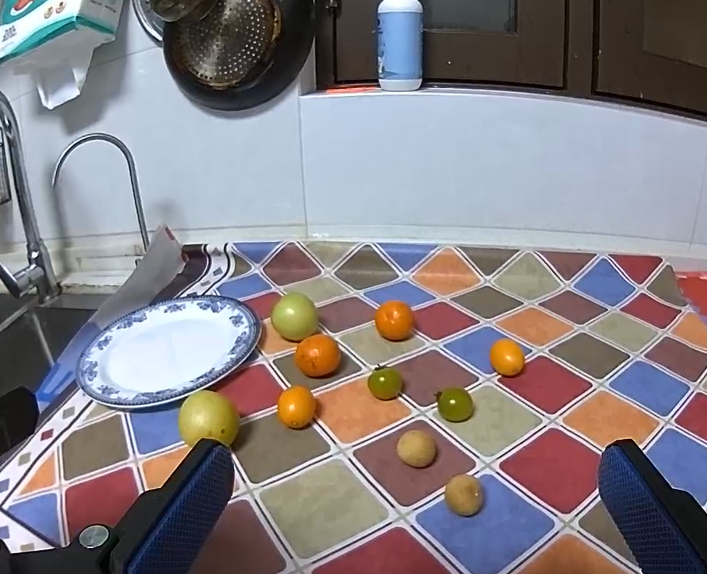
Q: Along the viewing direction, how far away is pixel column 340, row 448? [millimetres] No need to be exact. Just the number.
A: 326
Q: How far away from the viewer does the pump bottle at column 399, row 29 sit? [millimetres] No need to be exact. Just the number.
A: 507
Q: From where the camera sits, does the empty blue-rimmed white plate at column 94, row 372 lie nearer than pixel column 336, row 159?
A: Yes.
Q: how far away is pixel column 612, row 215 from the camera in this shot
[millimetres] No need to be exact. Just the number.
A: 550
